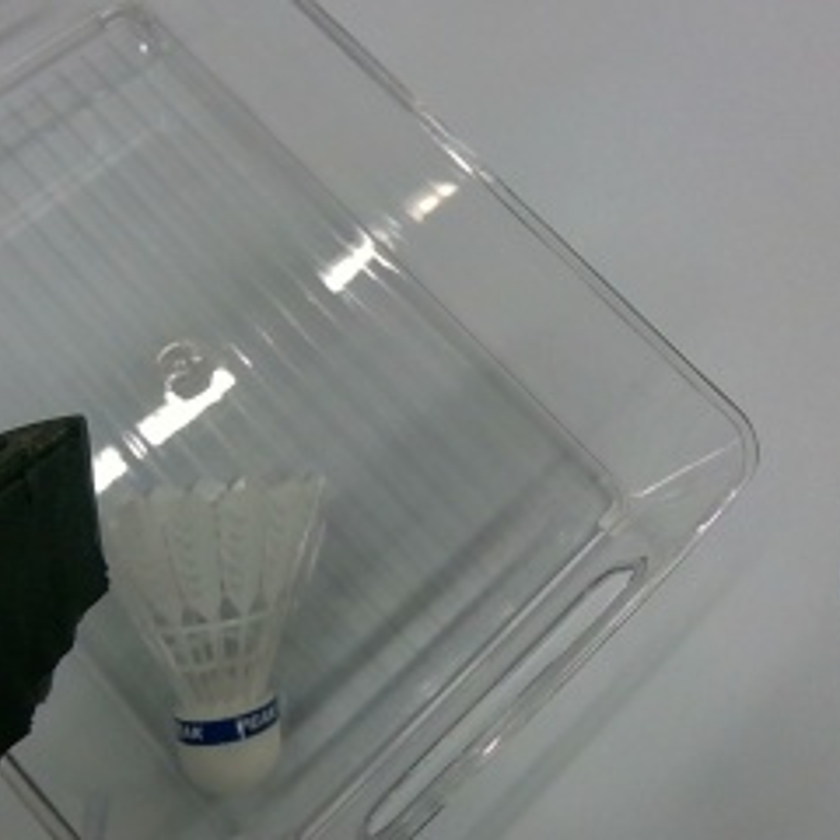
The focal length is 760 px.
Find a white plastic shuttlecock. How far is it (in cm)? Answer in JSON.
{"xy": [215, 544], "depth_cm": 21.9}
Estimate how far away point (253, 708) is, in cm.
20.2
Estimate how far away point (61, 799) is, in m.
0.207
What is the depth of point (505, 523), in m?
0.236
